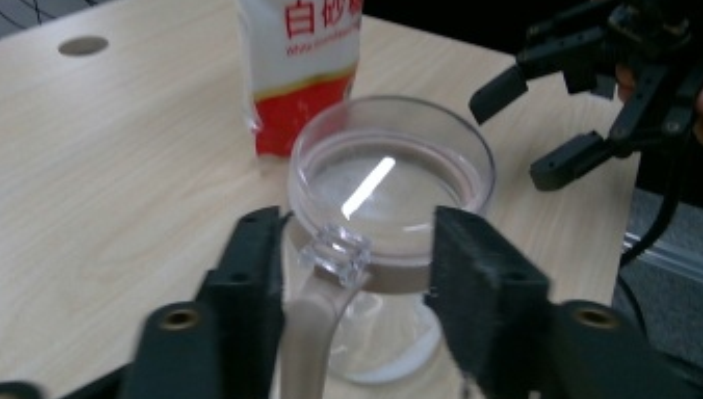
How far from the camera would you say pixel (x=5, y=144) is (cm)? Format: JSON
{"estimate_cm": 31.7}
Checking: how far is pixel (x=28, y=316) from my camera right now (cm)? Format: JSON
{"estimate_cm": 21.8}
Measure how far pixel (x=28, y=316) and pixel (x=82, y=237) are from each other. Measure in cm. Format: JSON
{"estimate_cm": 5.6}
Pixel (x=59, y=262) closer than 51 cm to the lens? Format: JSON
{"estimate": true}
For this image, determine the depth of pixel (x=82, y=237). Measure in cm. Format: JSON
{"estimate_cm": 25.9}
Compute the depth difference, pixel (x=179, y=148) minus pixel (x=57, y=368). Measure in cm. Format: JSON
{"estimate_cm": 13.3}
